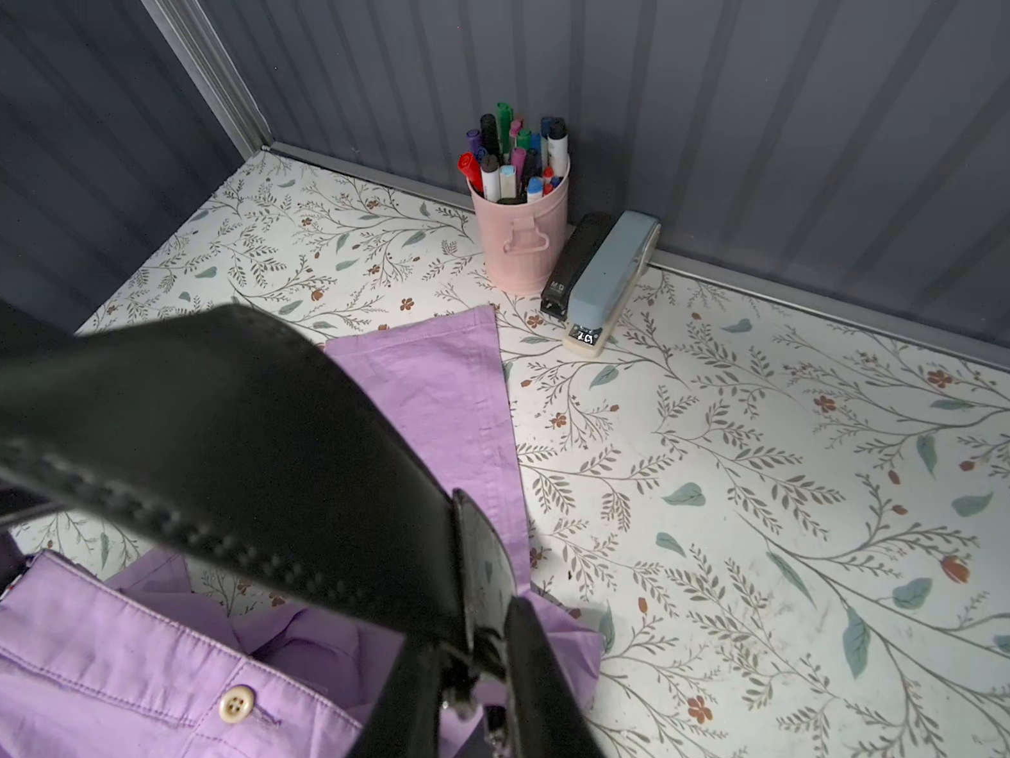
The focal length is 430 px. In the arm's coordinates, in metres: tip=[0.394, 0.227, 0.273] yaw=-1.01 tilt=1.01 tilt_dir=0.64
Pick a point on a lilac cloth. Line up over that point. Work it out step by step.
Lilac cloth: pixel (95, 671)
Going straight down, the gripper lands at: (482, 623)
Error right in the picture ≈ -0.200 m
Error up in the picture ≈ -0.014 m
Picture right, in the arm's axes = (cos(yaw), sin(yaw)) = (cos(-1.01), sin(-1.01)) = (0.532, -0.847)
Picture up, in the arm's axes = (-sin(yaw), cos(yaw)) = (0.847, 0.532)
Move = error right × picture right + error up × picture up = -0.200 × (0.532, -0.847) + (-0.014) × (0.847, 0.532) = (-0.118, 0.162) m
Target = tip + move = (0.394, 0.227) + (-0.118, 0.162) = (0.276, 0.389) m
Length of the move = √((-0.118)² + 0.162²) = 0.200 m
Lined up to begin with (within 0.02 m)? 0.200 ≥ 0.02, so no
